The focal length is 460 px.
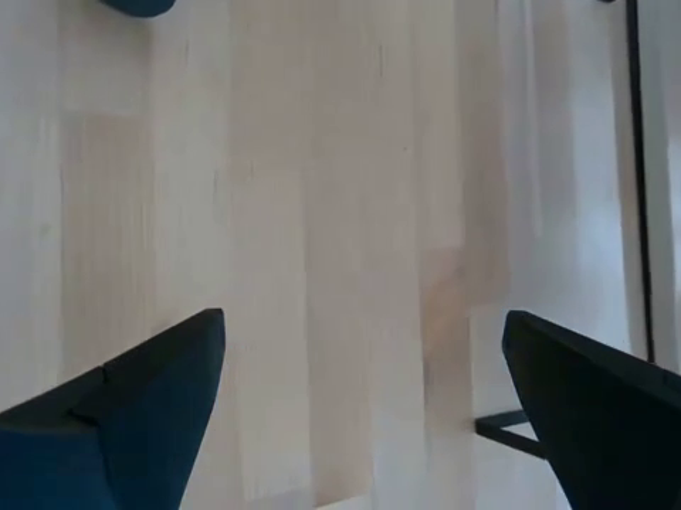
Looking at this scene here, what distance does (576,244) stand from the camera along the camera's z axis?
0.44 meters

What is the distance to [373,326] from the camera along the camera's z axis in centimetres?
32.7

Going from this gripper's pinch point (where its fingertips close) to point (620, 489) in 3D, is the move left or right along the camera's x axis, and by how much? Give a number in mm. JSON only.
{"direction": "right", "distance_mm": 37}

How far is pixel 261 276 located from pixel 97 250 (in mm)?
95

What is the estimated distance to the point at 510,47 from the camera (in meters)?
0.41

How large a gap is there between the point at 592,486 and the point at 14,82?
29.0 cm

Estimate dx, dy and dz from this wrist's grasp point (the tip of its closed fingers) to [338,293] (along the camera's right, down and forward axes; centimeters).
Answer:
(-0.9, 0.8, 20.5)

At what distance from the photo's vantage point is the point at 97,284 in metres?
0.24

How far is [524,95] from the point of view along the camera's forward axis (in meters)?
0.41

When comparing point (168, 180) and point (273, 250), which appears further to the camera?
point (273, 250)

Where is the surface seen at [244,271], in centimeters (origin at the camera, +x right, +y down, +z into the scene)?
(-5.9, 1.0, 28.4)

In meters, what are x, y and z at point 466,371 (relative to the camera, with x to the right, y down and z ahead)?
(0.098, 0.092, 0.365)

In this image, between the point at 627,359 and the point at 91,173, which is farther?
the point at 91,173

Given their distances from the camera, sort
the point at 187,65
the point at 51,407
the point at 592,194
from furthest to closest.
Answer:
the point at 592,194 → the point at 187,65 → the point at 51,407

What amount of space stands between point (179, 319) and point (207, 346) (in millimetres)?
184

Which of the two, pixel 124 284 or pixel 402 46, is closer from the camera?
pixel 124 284

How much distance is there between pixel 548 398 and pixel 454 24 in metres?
0.36

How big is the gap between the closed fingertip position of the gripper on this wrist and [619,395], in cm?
5.2

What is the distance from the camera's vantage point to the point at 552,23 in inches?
17.16

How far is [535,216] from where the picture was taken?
412mm

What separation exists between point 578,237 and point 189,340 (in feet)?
1.43

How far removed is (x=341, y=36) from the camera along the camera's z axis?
1.068 ft

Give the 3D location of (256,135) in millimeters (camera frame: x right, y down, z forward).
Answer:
(-54, -76, 292)

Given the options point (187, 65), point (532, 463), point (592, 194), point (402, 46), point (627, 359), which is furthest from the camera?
point (592, 194)

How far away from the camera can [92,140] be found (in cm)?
24.7

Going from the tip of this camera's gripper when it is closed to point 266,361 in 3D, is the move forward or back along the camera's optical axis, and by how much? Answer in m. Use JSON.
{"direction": "forward", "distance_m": 0.178}

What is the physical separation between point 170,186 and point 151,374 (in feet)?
0.70
